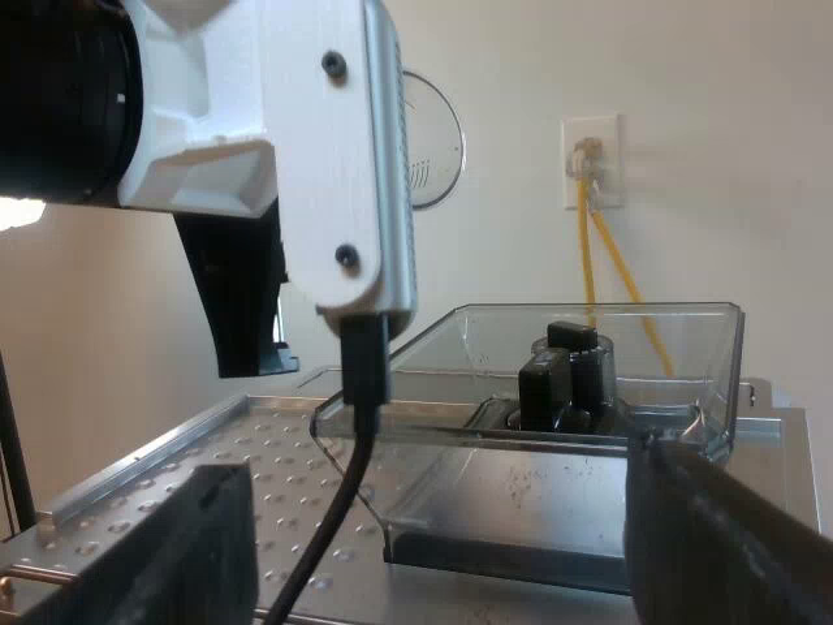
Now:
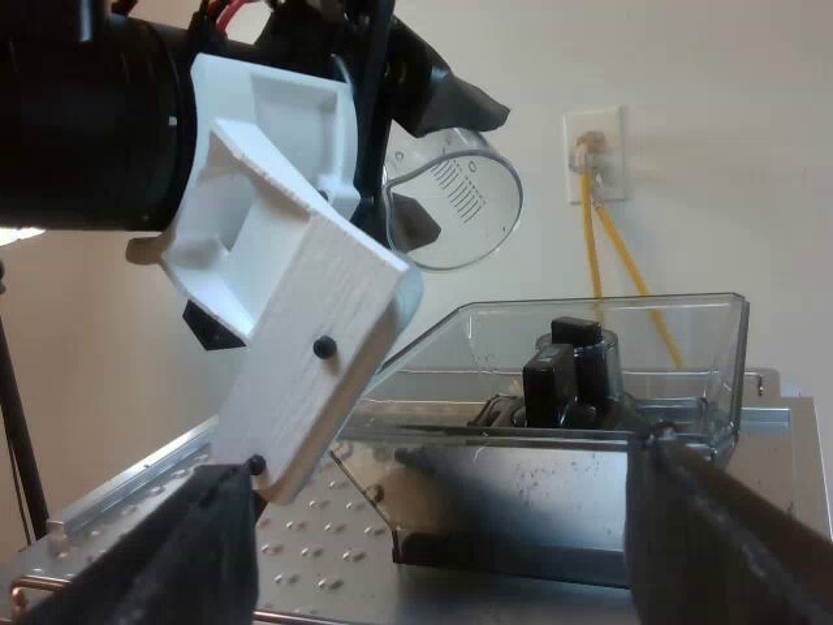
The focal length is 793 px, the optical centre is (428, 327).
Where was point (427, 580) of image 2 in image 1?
[417, 580]
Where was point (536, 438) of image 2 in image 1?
[531, 441]
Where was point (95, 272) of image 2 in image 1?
[88, 263]
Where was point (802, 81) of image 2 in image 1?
[800, 94]
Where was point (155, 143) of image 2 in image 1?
moved
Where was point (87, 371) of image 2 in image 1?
[78, 363]
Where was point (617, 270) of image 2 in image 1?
[611, 276]
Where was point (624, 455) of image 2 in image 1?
[618, 459]
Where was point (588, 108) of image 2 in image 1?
[587, 115]
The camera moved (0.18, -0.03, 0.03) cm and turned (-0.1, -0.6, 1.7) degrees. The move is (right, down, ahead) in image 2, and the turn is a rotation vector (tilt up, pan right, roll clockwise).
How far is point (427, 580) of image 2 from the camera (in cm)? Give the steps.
Match in image 1: (417, 580)
Lens distortion: small
Without the rotation = (417, 580) rotated by (0.1, 0.6, -1.7) degrees = (433, 579)
Parallax in x = 433 − 427 = 6 px, too small to triangulate
Depth ≈ 27.3 cm
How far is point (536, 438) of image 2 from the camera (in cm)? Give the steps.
Match in image 1: (531, 441)
Lens distortion: small
Without the rotation = (531, 441) rotated by (0.1, 0.6, -1.7) degrees = (543, 437)
Parallax in x = 543 − 536 = 7 px, too small to triangulate
Depth ≈ 23.6 cm
